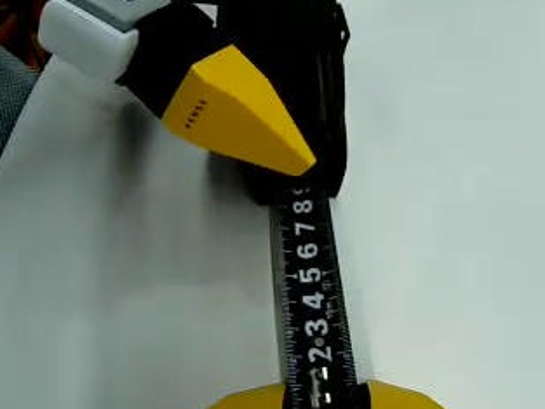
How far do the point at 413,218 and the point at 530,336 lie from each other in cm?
7.4

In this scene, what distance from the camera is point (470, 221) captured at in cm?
14.6

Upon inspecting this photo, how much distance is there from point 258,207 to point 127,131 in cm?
10.2

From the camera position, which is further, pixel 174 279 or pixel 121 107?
pixel 121 107

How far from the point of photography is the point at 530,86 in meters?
0.179

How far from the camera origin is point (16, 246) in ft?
0.601

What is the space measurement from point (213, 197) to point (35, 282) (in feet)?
0.368

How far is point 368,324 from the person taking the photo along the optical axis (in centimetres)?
13.4

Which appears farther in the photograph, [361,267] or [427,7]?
[427,7]

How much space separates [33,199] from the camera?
198 millimetres

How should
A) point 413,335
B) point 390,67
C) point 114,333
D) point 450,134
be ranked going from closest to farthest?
point 413,335
point 114,333
point 450,134
point 390,67

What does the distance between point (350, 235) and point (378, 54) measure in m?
0.121

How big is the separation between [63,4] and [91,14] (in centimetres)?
1.1

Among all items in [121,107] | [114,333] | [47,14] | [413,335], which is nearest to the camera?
[47,14]

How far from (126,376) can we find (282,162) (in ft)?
0.369

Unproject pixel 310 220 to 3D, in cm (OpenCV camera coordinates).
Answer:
(1.4, 0.6, 13.9)

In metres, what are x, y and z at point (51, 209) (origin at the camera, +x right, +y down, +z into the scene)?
(-0.132, 0.003, 0.191)

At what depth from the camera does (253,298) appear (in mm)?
148

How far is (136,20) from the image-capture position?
0.328ft

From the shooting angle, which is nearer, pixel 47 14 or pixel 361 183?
pixel 47 14

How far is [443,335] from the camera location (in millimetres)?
126

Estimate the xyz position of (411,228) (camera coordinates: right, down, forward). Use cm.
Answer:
(5.9, 1.1, 15.0)

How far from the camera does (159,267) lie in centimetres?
16.2
